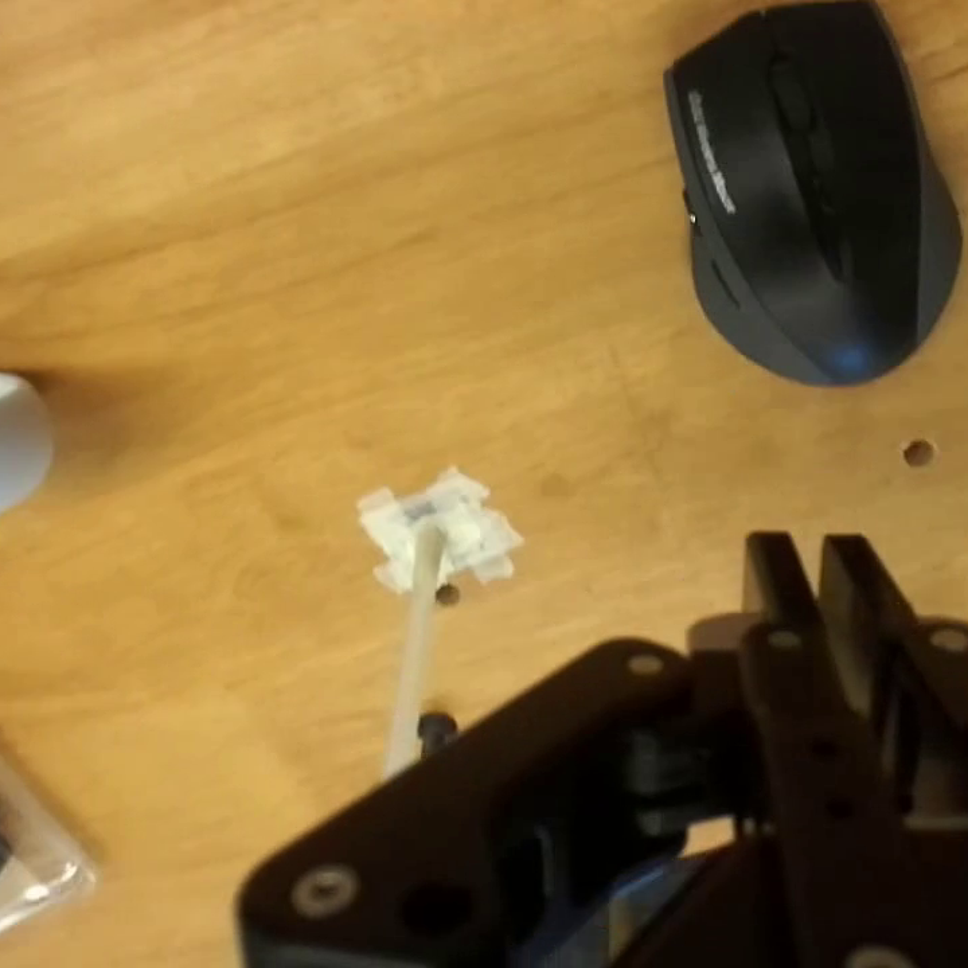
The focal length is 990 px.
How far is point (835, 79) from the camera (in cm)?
22.8
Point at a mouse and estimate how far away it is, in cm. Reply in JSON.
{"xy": [820, 200], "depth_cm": 23.3}
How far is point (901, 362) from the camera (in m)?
0.274
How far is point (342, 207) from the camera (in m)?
0.265
